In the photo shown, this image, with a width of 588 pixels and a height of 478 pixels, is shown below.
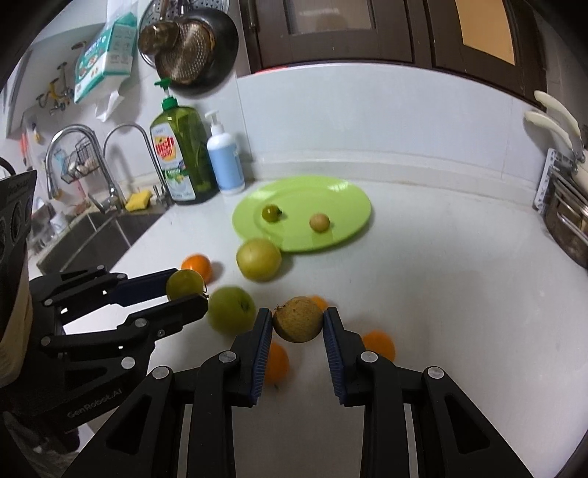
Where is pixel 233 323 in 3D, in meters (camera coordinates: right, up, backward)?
(-0.057, -0.063, -0.190)

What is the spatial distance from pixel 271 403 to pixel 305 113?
1.549 feet

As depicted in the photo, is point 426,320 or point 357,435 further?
point 426,320

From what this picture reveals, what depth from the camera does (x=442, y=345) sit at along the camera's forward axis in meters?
0.174

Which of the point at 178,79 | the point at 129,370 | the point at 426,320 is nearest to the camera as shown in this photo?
the point at 129,370

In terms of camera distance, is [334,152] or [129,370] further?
[334,152]

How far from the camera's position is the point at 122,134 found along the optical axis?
0.502 metres

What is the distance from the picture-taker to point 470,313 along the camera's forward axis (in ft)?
0.626

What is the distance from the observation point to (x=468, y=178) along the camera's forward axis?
0.364 m

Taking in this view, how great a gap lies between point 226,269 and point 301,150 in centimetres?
30.9

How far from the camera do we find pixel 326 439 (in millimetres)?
132

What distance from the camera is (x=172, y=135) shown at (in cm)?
35.3

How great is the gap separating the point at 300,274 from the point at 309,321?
0.160m

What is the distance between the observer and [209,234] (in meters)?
0.366

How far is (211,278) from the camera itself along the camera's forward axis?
285 mm

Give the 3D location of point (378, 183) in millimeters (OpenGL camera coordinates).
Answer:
(169, 143, -434)

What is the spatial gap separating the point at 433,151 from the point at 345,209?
0.806 feet
